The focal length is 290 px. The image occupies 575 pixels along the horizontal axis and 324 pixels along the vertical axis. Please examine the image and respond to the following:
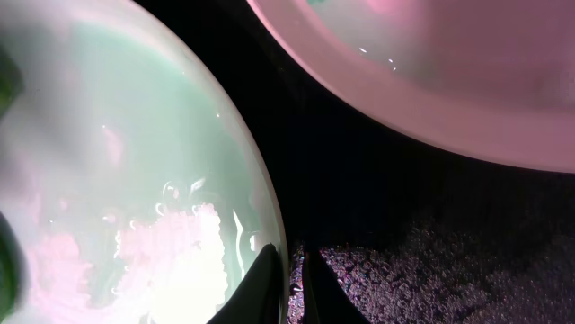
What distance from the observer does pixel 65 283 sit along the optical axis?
137 millimetres

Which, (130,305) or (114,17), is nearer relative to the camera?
(114,17)

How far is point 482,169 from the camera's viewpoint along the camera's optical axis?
3.87 inches

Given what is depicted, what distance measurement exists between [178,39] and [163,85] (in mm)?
18

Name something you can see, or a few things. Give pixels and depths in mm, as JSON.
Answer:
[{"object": "plate", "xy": [117, 162], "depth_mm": 123}]

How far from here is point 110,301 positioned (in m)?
0.134

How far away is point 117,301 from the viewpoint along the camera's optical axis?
0.133 meters

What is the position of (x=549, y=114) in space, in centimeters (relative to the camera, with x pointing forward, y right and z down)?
(8.2, 7.5, -1.3)

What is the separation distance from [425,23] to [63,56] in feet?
0.441

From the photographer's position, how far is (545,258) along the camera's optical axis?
0.327 feet

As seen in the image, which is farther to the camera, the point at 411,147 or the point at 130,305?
the point at 130,305

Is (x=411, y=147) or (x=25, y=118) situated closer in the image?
(x=411, y=147)

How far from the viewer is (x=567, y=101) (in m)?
0.082

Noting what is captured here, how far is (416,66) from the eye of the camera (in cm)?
8.9

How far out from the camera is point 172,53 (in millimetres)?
104

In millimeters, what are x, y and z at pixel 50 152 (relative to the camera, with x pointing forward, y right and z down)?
(126, -103, -4)

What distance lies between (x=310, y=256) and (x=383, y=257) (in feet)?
0.143
